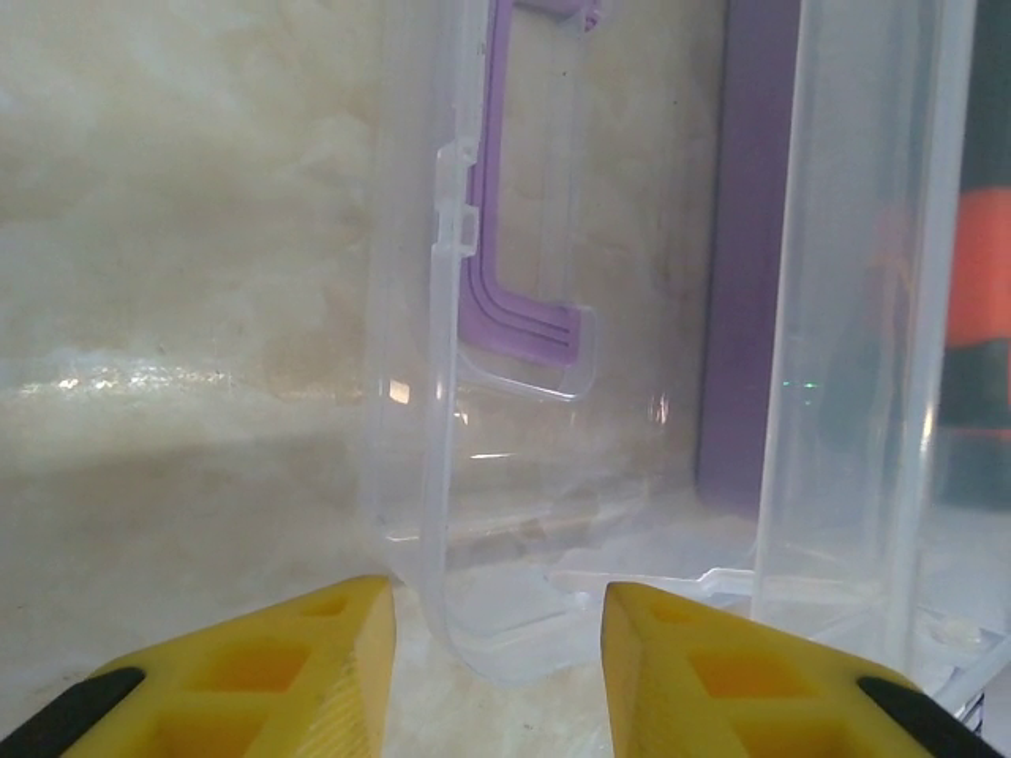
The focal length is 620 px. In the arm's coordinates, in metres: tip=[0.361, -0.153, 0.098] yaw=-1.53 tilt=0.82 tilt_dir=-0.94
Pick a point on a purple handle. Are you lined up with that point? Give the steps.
Purple handle: pixel (503, 322)
Going straight down, the gripper lands at: (280, 511)
Offset right in the picture ≈ 0.070 m
Offset up in the picture ≈ 0.050 m
Picture right, in the arm's axes = (cos(yaw), sin(yaw)) = (cos(-1.53), sin(-1.53)) = (0.041, -0.999)
Picture up, in the arm's axes = (-sin(yaw), cos(yaw)) = (0.999, 0.041)
Move = offset right × picture right + offset up × picture up = 0.070 × (0.041, -0.999) + 0.050 × (0.999, 0.041) = (0.053, -0.068) m
New position = tip + move = (0.361, -0.153) + (0.053, -0.068) = (0.414, -0.221) m
Distance to move = √(0.053² + (-0.068)²) = 0.086 m
Lined up (within 0.02 m)? 0.086 ≥ 0.02, so no
